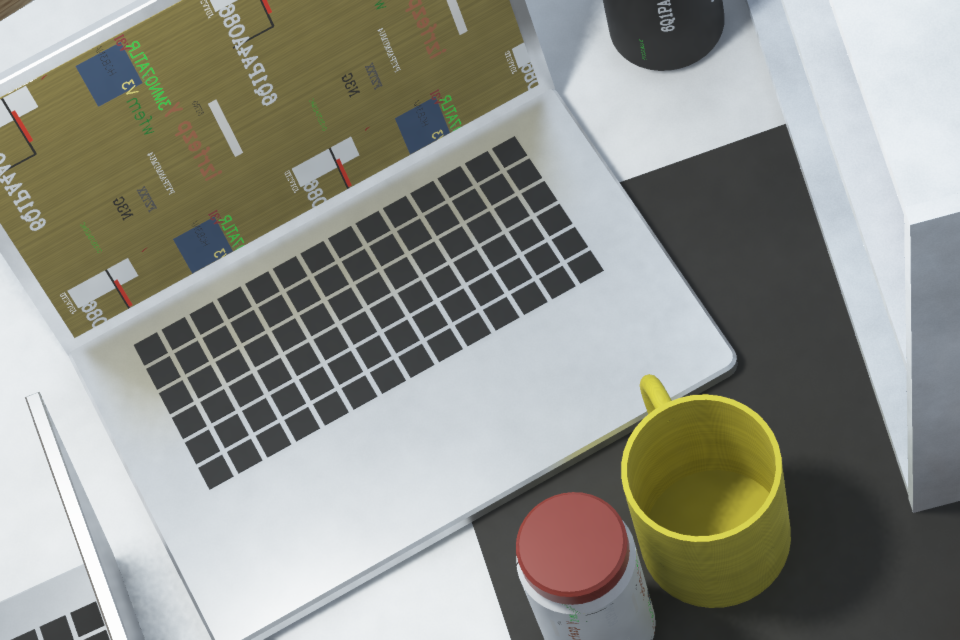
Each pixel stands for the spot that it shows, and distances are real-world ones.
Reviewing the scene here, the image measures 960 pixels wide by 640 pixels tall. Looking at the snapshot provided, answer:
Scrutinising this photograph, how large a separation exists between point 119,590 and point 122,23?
0.305 metres

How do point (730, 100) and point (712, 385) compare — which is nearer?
point (712, 385)

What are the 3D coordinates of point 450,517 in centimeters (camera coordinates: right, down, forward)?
(-1.7, 11.1, 133.6)

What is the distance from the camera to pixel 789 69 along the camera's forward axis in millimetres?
1439

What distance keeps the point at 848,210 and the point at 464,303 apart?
9.12 inches

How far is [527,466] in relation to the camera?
4.404 feet

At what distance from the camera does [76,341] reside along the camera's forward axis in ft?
4.671

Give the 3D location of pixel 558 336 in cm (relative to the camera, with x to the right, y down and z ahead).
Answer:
(4.6, 1.0, 137.7)

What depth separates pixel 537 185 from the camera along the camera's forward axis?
4.677ft

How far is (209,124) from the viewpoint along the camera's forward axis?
4.452ft

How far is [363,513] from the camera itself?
1.346m

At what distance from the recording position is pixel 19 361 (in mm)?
1446

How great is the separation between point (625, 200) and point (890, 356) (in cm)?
18.6

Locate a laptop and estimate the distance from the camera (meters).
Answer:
(332,278), 1.419 meters

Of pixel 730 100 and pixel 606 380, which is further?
pixel 730 100

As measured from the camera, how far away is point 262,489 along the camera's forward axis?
1363 mm

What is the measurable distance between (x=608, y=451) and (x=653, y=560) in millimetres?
96
